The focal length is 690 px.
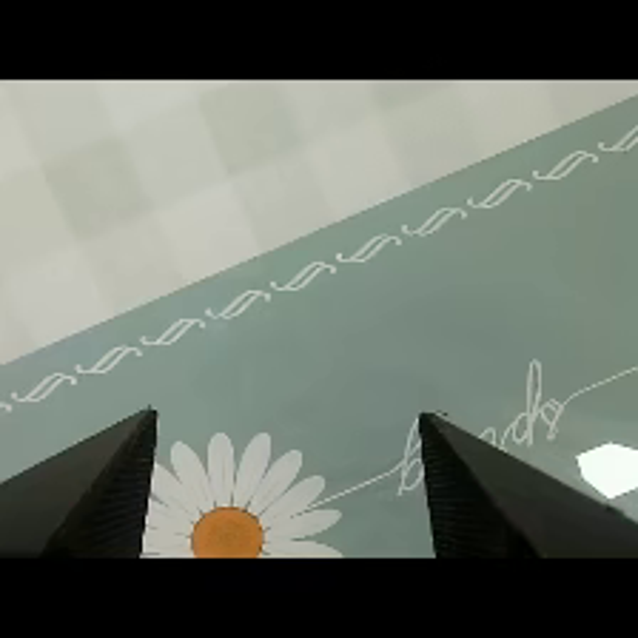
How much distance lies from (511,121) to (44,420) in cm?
27.3

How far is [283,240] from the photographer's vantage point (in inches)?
13.16

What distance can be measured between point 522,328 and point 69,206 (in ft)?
0.764

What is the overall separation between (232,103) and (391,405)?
169mm

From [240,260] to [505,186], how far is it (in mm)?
136

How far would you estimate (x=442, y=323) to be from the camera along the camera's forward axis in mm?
349

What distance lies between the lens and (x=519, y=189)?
13.35 inches

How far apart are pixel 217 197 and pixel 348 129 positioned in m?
0.071

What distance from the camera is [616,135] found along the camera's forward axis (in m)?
0.338

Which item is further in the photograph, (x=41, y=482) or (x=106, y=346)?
(x=106, y=346)

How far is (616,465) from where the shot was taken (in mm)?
372

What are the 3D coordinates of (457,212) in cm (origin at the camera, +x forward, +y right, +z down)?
(33.9, 7.9, -5.8)

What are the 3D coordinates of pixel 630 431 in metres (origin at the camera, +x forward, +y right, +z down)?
(0.369, 0.180, 0.055)

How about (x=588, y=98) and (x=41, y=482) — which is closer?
(x=41, y=482)

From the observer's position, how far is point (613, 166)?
0.341 metres

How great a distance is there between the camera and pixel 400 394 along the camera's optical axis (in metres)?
0.354

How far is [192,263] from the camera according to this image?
0.333 m

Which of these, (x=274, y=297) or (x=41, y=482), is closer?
(x=41, y=482)

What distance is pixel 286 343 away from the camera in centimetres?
34.4

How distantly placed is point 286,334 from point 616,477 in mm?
198

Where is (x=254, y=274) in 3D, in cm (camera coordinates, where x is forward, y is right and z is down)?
(33.6, -2.1, -2.7)
